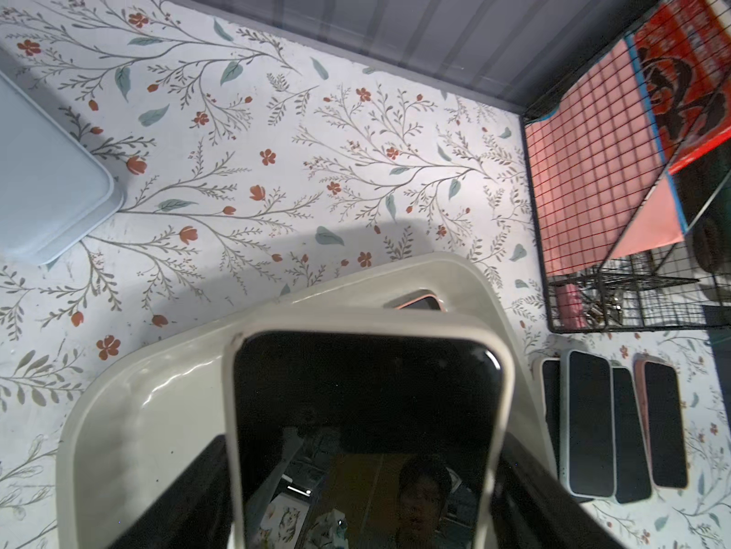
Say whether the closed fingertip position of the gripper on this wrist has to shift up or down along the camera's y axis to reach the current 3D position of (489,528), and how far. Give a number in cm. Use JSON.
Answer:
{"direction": "down", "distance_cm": 1.7}

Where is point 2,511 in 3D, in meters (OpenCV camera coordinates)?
(-0.249, 0.152, 0.203)

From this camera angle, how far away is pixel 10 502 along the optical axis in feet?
0.674

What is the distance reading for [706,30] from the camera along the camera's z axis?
0.278 metres

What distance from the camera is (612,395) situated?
389mm

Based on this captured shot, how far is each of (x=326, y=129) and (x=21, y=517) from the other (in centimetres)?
39.3

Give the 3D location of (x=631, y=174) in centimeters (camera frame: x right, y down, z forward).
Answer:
(27.3, -9.6, 32.3)

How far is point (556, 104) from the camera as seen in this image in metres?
0.408

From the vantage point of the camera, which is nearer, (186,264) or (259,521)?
(259,521)

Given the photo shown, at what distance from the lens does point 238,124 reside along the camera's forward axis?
314 millimetres

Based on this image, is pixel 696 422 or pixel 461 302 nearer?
pixel 461 302

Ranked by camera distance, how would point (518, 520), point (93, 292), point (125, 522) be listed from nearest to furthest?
point (518, 520), point (125, 522), point (93, 292)

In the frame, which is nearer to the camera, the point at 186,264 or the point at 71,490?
the point at 71,490

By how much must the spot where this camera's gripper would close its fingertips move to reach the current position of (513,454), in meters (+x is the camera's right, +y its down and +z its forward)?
(0.041, -0.007, -0.014)

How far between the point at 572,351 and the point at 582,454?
10.7 cm

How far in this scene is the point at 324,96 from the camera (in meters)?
0.356

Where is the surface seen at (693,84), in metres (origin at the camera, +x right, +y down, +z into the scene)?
(0.295, -0.160, 0.284)

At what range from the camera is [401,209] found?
36.1 cm

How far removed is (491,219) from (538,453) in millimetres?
252

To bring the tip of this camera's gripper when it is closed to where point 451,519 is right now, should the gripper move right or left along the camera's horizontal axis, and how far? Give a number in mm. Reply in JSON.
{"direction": "right", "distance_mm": 25}

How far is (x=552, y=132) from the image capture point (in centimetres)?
41.0

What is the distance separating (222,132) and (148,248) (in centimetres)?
12.9

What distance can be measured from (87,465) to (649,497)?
581mm

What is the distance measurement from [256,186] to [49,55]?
0.203m

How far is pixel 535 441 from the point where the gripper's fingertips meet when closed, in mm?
283

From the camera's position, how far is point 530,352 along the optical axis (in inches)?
15.14

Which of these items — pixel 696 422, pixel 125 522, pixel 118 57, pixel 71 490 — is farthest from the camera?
pixel 696 422
